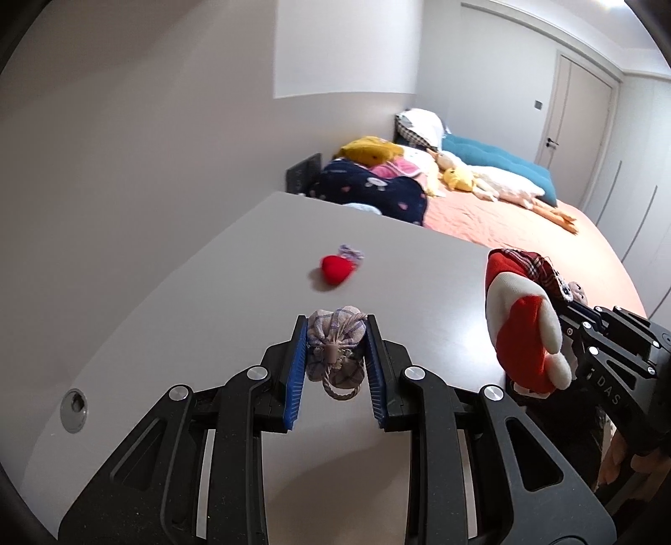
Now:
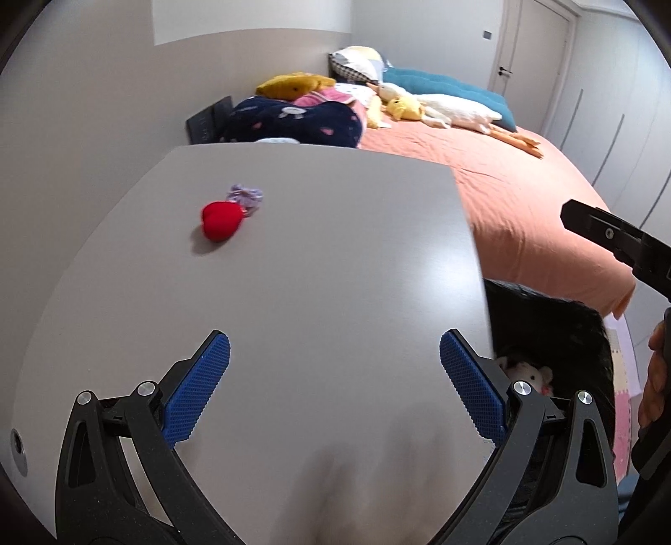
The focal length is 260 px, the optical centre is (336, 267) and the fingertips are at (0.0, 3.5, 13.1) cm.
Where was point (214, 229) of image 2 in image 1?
[332, 276]
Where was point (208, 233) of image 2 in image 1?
[327, 278]
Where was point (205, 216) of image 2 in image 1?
[325, 264]
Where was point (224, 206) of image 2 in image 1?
[339, 260]
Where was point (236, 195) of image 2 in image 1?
[345, 253]
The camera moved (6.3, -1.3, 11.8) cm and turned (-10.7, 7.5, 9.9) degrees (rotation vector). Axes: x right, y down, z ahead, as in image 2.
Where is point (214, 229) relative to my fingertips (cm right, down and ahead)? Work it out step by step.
In image 1: (332, 276)
Lens distortion: too large to triangulate
Depth by eye ~ 22.7 cm
Right of the camera ~ -11.7 cm
Down from the camera ~ -3.7 cm
Offset = (right, down, depth) - fingertips = (-11.7, -3.7, 22.7) - (0.0, 3.5, 13.1) = (-11.7, -7.2, 9.6) cm
Between the fingers? no
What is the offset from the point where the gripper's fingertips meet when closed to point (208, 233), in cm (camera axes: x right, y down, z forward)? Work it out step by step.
In image 1: (327, 278)
Lens distortion: too large to triangulate
Depth by eye ~ 22.8 cm
Right of the camera ~ -12.4 cm
Down from the camera ~ -3.4 cm
Offset = (right, down, depth) - fingertips = (-12.4, -3.4, 22.8) - (0.0, 3.5, 13.1) = (-12.4, -6.9, 9.7) cm
Between the fingers? no
